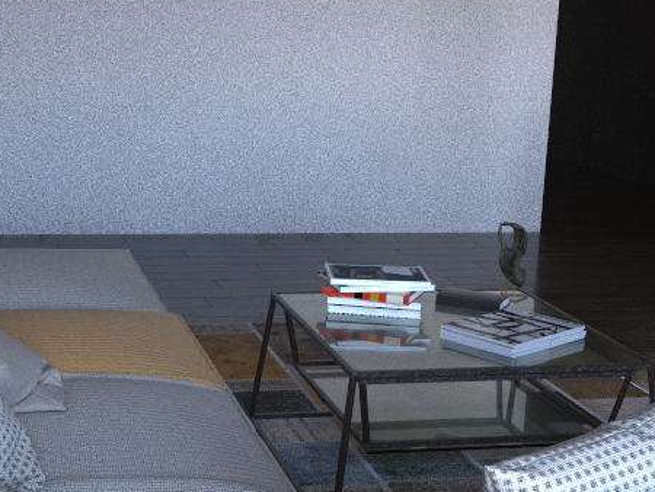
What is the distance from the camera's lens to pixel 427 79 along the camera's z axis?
6.67 metres

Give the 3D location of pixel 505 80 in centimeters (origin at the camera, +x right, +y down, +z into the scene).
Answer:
(92, -86, 679)

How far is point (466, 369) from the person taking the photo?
2999mm

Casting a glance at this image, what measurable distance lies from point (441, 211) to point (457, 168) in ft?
0.80

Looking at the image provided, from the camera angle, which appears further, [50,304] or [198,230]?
[198,230]

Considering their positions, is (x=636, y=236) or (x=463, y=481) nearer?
(x=463, y=481)

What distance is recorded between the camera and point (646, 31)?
8872 mm

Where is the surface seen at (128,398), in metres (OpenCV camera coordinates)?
(-0.41, 0.31, 2.62)

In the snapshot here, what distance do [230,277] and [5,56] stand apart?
160 cm

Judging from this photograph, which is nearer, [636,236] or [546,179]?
[636,236]

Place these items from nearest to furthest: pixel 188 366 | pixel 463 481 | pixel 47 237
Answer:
pixel 188 366 < pixel 463 481 < pixel 47 237

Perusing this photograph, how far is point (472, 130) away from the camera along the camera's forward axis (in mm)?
6795

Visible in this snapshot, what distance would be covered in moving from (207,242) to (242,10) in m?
1.15

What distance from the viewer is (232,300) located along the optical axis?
518 centimetres

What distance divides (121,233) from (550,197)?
10.00ft

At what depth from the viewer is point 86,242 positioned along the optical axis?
6.15 m

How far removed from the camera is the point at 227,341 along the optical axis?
4564mm

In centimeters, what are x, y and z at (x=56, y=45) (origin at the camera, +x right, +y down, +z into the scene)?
(-130, -96, 610)

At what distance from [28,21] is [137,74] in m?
0.58

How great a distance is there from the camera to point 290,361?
4364 mm

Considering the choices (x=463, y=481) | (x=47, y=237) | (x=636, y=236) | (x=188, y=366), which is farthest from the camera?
(x=636, y=236)

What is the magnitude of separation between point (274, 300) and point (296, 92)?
3008mm

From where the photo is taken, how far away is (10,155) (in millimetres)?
6152
